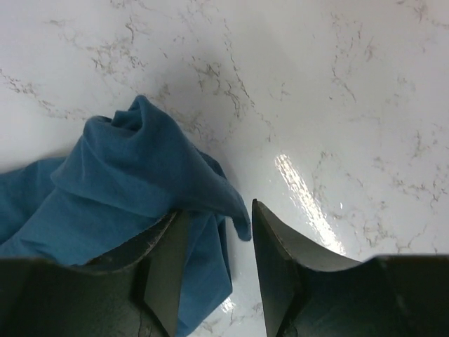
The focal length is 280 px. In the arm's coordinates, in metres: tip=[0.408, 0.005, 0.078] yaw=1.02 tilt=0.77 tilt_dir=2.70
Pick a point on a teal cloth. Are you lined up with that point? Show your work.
Teal cloth: pixel (71, 208)
Where the gripper would land if lowered straight down: (219, 207)
Gap right in the picture: about -0.086 m
Gap up in the picture: about -0.002 m
Picture right, in the arm's axes = (cos(yaw), sin(yaw)) = (cos(1.02), sin(1.02)) = (0.523, 0.852)
Picture up, in the arm's axes = (-sin(yaw), cos(yaw)) = (-0.852, 0.523)
Move = gap right * picture right + gap up * picture up = -0.086 * (0.523, 0.852) + (-0.002) * (-0.852, 0.523) = (-0.043, -0.074) m
Target = tip + move = (0.408, 0.005) + (-0.043, -0.074) = (0.365, -0.069) m
Distance to move = sqrt((-0.043)^2 + (-0.074)^2) = 0.086 m
Lined up (within 0.02 m)? 0.086 >= 0.02, so no
